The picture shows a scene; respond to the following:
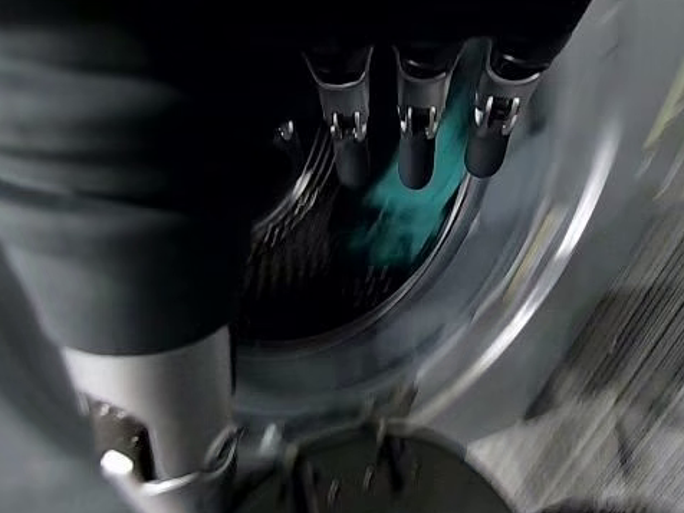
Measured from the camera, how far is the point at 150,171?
2.48 inches

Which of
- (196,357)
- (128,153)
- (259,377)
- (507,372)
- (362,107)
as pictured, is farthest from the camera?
(507,372)

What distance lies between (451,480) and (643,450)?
12.66 inches

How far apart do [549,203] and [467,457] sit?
0.217 meters

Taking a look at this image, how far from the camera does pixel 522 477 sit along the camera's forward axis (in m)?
0.593

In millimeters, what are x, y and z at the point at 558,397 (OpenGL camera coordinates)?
(284, -184, -565)

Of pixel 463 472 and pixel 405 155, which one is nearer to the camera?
pixel 405 155

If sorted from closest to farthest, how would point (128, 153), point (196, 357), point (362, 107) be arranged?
point (128, 153) < point (196, 357) < point (362, 107)

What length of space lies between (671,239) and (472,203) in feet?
0.970

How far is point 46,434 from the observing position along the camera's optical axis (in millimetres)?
208

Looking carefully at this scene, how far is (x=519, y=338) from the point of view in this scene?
40.7 cm

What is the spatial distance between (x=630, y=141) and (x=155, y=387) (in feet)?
1.343

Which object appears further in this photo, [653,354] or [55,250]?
[653,354]

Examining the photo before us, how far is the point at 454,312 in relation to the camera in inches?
15.49

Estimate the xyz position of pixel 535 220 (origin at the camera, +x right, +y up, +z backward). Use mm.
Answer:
(162, 30, -376)

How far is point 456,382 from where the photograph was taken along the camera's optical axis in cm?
39.1

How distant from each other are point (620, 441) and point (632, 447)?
1.4 centimetres

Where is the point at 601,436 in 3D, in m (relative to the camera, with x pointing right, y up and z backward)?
(0.323, -0.223, -0.529)

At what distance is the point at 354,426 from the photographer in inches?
13.12

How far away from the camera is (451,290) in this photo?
0.395 meters

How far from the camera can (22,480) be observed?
0.691ft

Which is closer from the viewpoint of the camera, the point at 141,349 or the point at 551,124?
the point at 141,349

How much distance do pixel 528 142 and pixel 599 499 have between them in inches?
18.13
